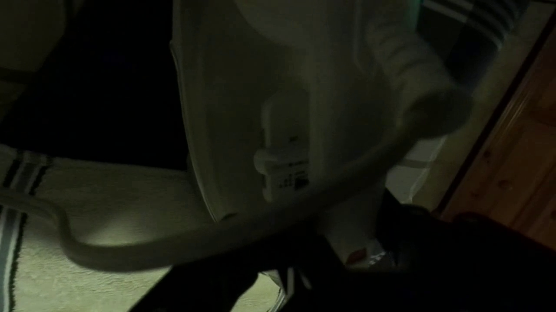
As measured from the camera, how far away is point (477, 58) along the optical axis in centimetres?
30.6

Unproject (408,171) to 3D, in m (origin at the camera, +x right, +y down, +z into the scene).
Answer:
(0.143, 0.015, 0.354)

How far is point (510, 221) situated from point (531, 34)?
761mm

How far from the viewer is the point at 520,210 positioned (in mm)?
1299

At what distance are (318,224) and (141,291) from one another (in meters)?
0.20

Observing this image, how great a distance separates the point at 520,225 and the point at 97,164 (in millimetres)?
1574

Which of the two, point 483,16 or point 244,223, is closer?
point 244,223

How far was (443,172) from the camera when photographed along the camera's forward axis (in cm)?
151.4

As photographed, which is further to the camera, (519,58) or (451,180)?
(451,180)

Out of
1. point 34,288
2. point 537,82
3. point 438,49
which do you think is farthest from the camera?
point 537,82

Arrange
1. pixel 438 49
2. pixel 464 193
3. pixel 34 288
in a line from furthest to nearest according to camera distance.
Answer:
pixel 464 193 > pixel 438 49 > pixel 34 288

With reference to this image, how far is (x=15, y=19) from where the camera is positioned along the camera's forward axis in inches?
6.85

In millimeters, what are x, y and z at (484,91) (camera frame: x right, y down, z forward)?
(851, -275, 1324)

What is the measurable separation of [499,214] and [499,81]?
563 mm

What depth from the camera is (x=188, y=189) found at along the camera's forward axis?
0.24 meters

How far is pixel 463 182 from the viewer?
1.51 metres

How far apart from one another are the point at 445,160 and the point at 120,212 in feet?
5.04

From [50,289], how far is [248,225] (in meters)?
0.20

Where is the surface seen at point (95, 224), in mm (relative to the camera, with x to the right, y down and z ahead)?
(-126, 46, 220)

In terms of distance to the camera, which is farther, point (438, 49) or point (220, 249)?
point (438, 49)

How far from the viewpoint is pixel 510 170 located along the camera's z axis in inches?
52.51

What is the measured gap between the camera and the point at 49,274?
0.22m

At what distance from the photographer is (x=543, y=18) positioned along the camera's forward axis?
1242mm
